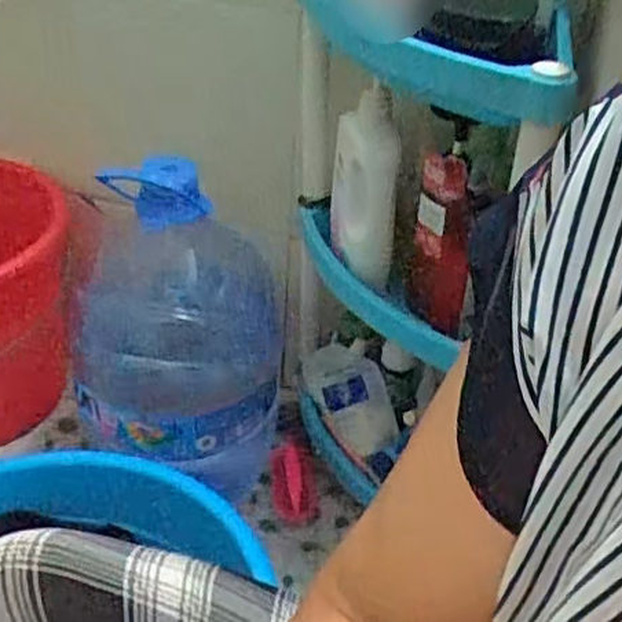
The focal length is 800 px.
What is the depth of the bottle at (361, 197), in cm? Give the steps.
Endpoints: (374, 79), (358, 278)
Physical span ≈ 22.0 cm
Apparent span = sqrt((374 - 358)^2 + (278 - 79)^2) = 200 px
Depth = focal length * physical span / apparent span = 800 * 22.0 / 200 = 88.0 cm
